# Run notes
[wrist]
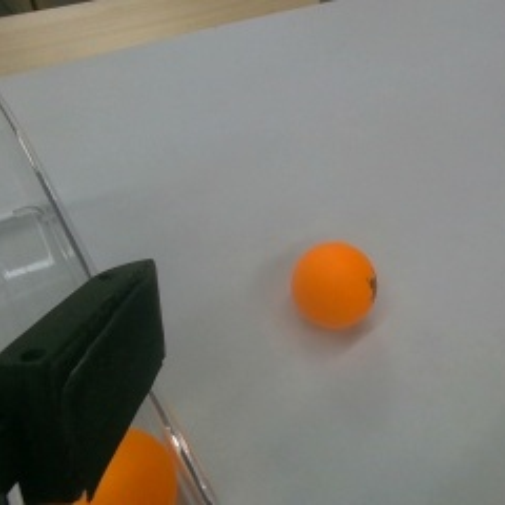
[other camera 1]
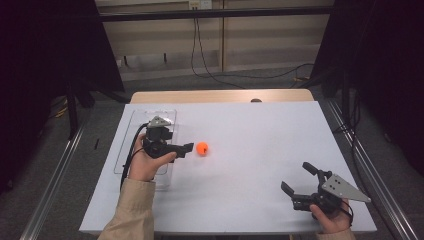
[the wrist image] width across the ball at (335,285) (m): 0.037
